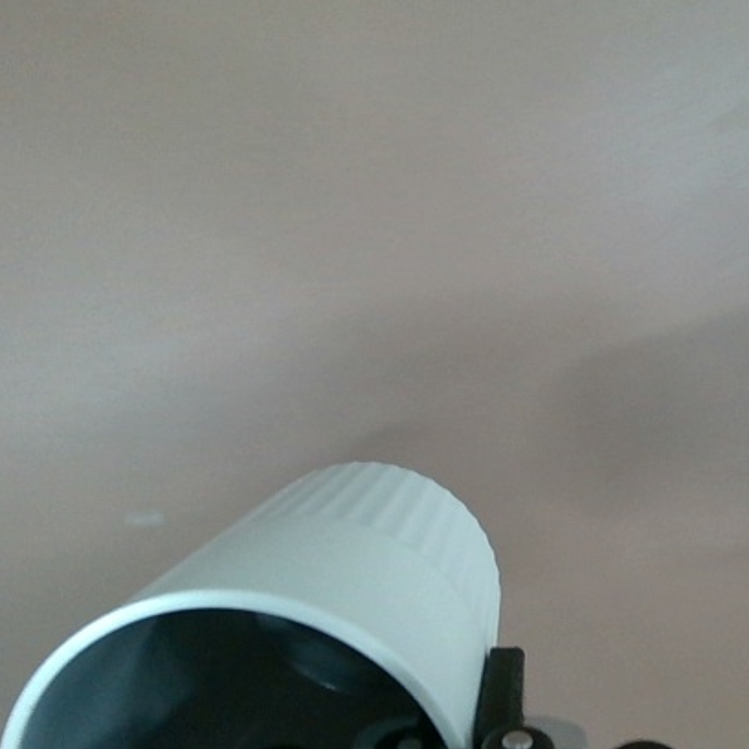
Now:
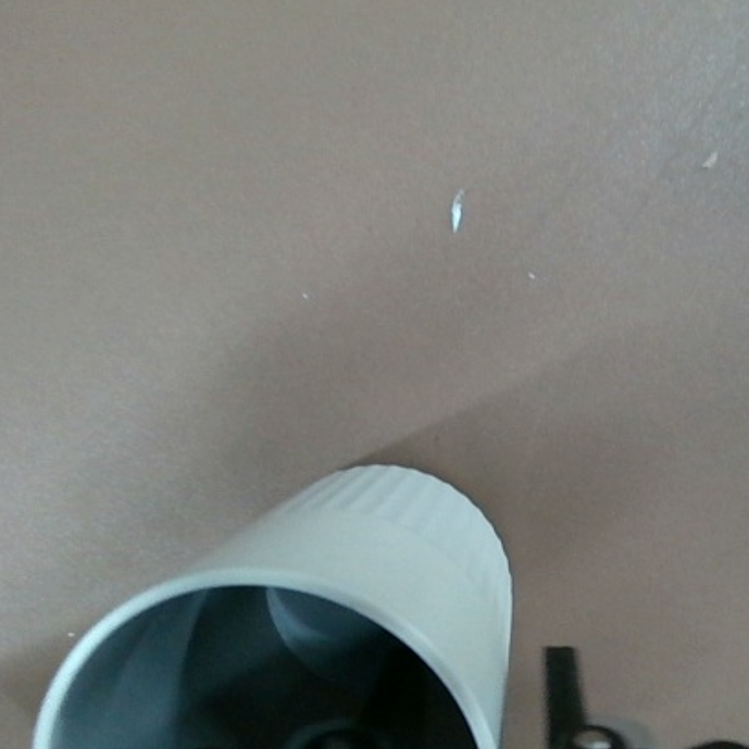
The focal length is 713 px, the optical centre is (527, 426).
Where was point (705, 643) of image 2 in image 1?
out of view
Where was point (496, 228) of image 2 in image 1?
[154, 527]
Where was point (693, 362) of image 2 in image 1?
hidden
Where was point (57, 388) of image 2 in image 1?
out of view
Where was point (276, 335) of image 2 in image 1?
[25, 550]
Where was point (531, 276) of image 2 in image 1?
[170, 555]
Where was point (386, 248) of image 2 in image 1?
[92, 522]
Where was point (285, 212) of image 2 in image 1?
[38, 490]
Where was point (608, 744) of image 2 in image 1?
on the gripper
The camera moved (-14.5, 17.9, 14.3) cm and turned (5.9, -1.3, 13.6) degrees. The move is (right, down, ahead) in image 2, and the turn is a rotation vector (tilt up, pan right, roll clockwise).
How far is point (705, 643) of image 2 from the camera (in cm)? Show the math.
In image 1: out of view, so can't triangulate
Depth by eye: about 21.4 cm
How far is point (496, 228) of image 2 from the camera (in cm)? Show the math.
In image 1: (154, 527)
Lens distortion: small
Without the rotation = (154, 527) rotated by (-5.9, 1.3, -13.6) degrees = (208, 686)
Shift in y = 686 - 228 = 458 px
Pixels from centre = 686 - 426 = 260 px
Depth = (focal length * move down - pixels from centre * move ahead) / shift = (713 * 17.9 - 260 * 14.3) / 458 = (12762.7 - 3718) / 458 = 9044.7 / 458 = 19.7 cm
